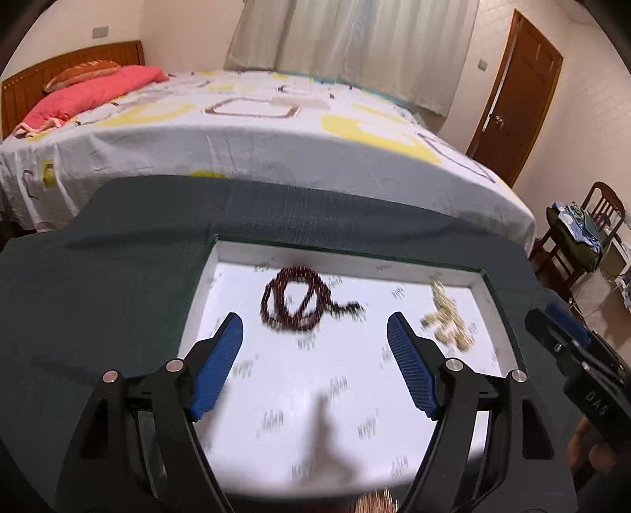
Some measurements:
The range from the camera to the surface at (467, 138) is 1.645m.
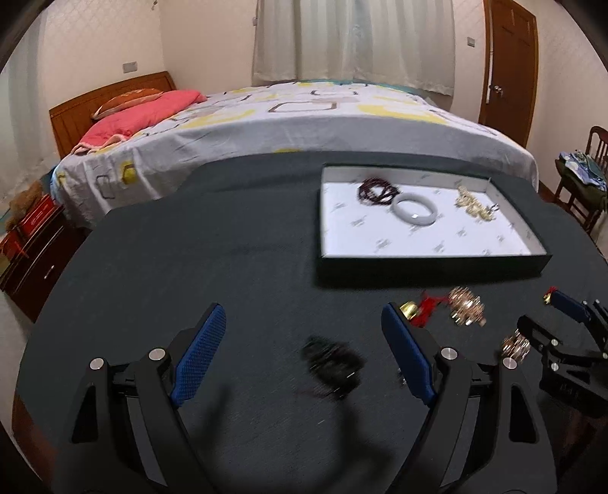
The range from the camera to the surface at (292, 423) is 0.133m.
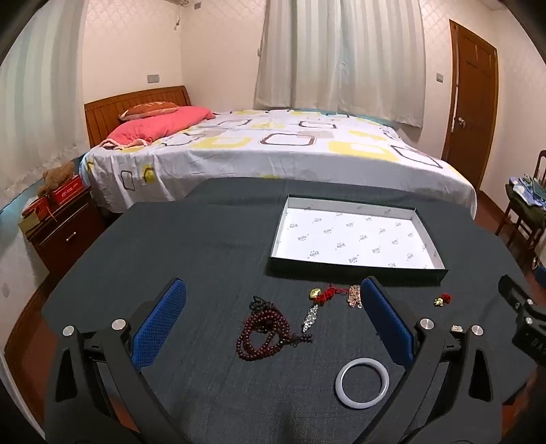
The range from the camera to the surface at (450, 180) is 0.555m.
